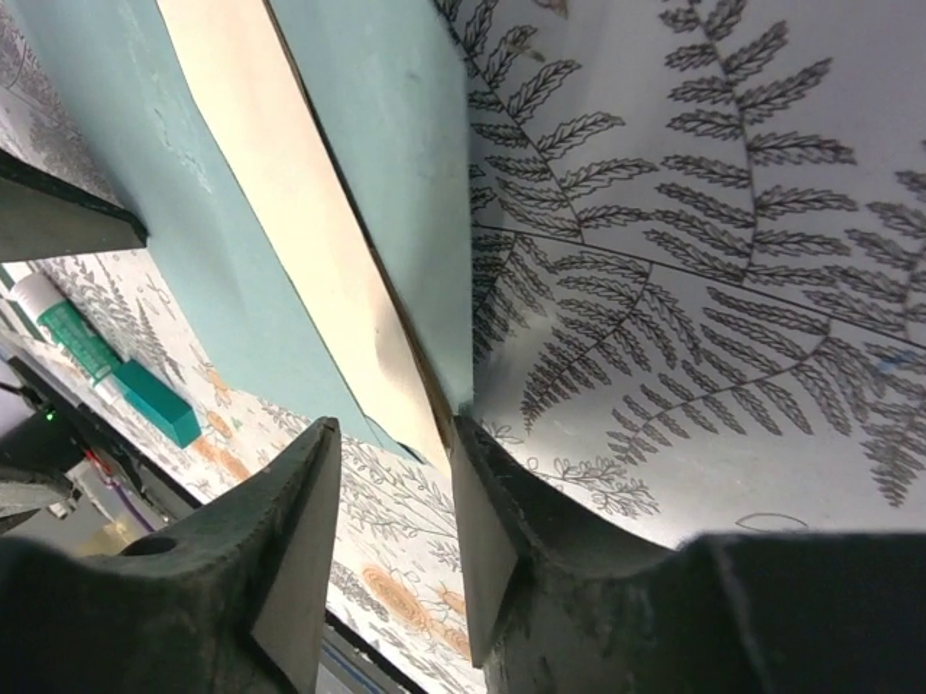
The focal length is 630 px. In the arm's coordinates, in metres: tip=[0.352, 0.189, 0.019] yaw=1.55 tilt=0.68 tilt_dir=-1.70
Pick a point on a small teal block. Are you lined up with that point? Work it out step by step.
Small teal block: pixel (164, 408)
Where the gripper would land if lowered vertically: (428, 397)
Offset right in the picture ≈ -0.158 m
Offset up in the picture ≈ -0.123 m
Picture right, in the arm's axes = (cos(yaw), sin(yaw)) = (cos(1.55), sin(1.55)) = (0.021, 1.000)
Picture up, in the arm's axes = (-sin(yaw), cos(yaw)) = (-1.000, 0.021)
Move = offset right × picture right + offset up × picture up = -0.158 × (0.021, 1.000) + (-0.123) × (-1.000, 0.021) = (0.120, -0.161) m
New position = tip + move = (0.352, 0.189) + (0.120, -0.161) = (0.472, 0.028) m
Length of the move = √(0.120² + (-0.161)²) = 0.201 m
Lined up (within 0.02 m)? 0.201 ≥ 0.02, so no
